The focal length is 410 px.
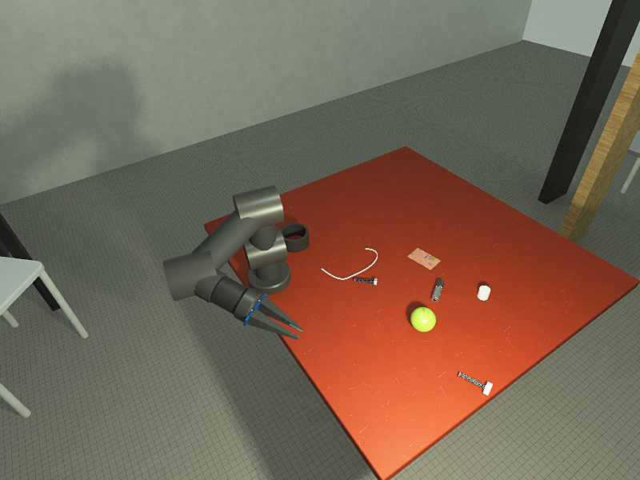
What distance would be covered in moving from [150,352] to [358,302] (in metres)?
1.15

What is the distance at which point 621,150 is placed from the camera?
6.266ft

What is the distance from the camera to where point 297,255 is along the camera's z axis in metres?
1.31

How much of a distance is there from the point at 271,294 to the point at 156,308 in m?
1.09

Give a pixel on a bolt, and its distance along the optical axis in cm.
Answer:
[474, 381], 93.9 cm

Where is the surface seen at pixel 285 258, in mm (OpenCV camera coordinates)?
(-96, 50, 1134)

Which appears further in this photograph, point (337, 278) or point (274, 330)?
point (337, 278)

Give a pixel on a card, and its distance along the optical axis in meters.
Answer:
(424,258), 1.270 meters

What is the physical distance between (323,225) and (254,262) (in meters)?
0.38

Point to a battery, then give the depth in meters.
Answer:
[438,291], 1.141 meters

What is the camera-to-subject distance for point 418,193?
153.6 centimetres

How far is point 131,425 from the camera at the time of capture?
1.59 m

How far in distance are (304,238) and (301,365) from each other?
0.42 m

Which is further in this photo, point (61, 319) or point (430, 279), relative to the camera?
point (61, 319)

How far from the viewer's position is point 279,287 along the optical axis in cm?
117.4

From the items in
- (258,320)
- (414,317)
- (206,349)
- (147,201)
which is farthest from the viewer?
(147,201)

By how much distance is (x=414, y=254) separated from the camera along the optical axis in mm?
1288

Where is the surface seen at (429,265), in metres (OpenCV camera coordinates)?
(0.331, 0.076, 1.248)

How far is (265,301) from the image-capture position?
946 millimetres

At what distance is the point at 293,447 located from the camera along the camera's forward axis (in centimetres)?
150.2
